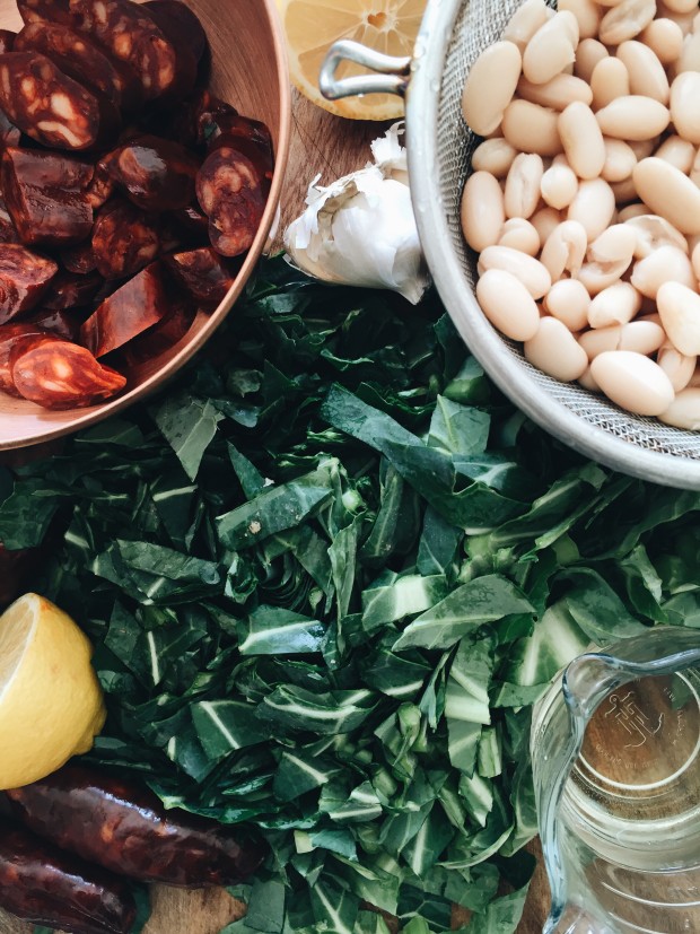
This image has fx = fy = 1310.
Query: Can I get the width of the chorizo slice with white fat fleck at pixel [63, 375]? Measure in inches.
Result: 0.9in
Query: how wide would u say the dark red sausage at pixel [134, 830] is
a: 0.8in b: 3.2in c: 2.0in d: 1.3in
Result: d
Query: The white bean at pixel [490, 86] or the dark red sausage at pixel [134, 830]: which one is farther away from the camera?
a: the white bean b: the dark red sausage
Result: b
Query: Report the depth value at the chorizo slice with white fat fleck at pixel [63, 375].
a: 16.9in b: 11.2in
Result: a
